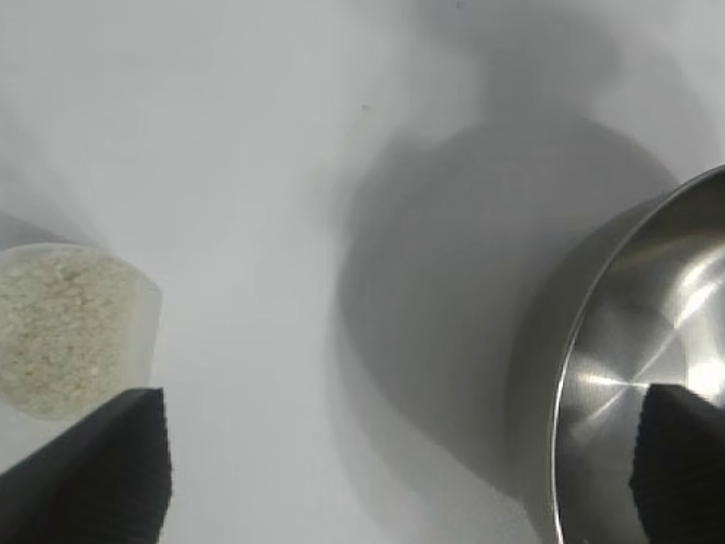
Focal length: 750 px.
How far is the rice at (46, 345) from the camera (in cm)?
27.8
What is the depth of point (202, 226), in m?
0.304
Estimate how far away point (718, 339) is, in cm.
37.6
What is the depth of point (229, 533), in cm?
31.3
